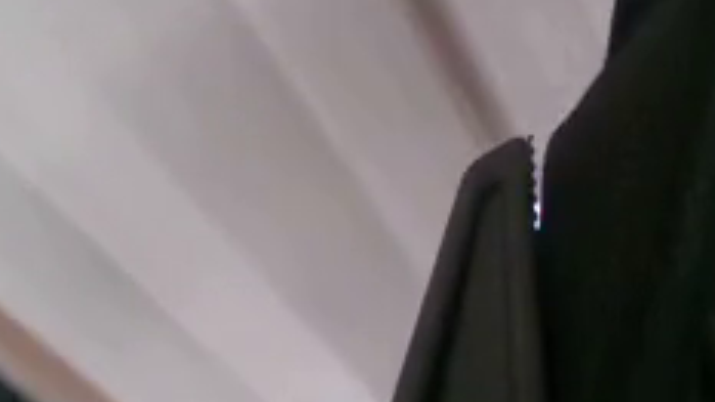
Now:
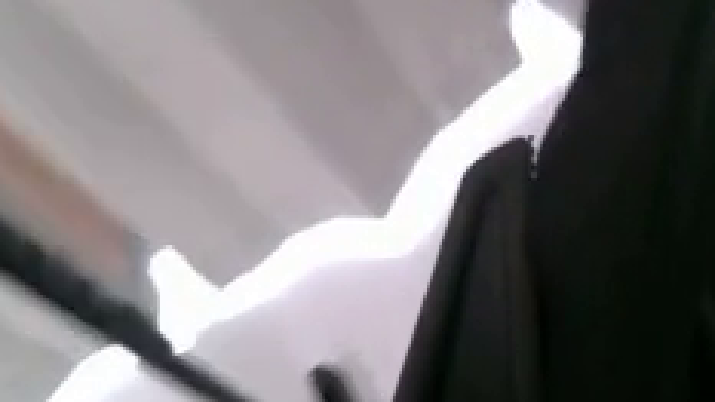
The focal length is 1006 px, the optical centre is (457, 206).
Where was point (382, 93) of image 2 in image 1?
[379, 280]
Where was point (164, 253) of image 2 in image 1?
out of view
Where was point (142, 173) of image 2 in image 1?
[153, 365]
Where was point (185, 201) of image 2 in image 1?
[195, 396]
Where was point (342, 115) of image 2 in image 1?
[342, 302]
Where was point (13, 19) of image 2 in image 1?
[40, 228]
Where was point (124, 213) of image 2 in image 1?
out of view
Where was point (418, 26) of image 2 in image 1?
[412, 216]
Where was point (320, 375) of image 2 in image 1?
out of view
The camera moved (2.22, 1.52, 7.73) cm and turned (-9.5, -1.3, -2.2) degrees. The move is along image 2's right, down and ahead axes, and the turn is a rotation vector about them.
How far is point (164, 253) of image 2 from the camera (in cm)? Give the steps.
Match in image 1: out of view, so can't triangulate
Depth by eye: about 134.7 cm
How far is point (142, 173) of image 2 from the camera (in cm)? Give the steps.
Match in image 1: (153, 365)
Lens distortion: small
Without the rotation = (153, 365) rotated by (9.5, 1.3, 2.2) degrees = (178, 185)
Parallax in x = 178 - 142 = 36 px
Pixels from centre = 178 - 457 = -279 px
Depth = (focal length * move right - pixels from centre * move ahead) / parallax = (1006 * 2.22 - (-279) * 7.73) / 36 = (2233.32 - (-2156.67)) / 36 = 4389.99 / 36 = 121.9 cm
